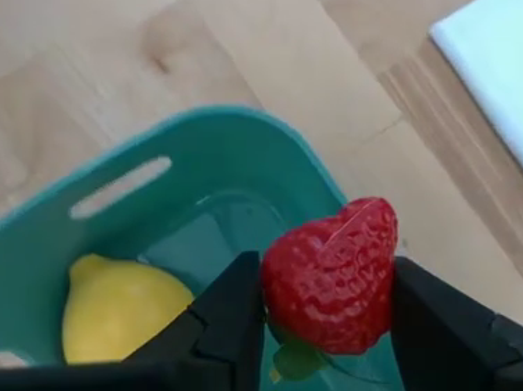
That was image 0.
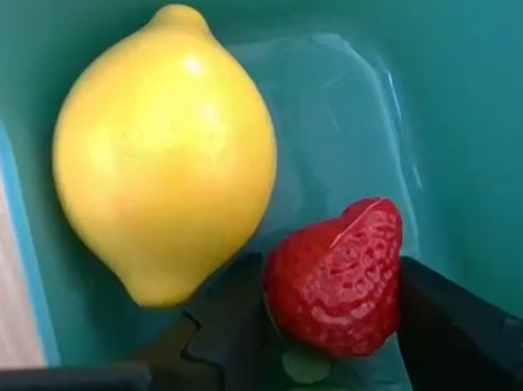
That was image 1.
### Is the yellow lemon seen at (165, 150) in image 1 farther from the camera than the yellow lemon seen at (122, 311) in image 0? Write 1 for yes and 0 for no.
0

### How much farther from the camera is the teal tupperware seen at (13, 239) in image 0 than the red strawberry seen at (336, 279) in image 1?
29mm.

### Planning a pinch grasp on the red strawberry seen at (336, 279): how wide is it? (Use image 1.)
28mm.

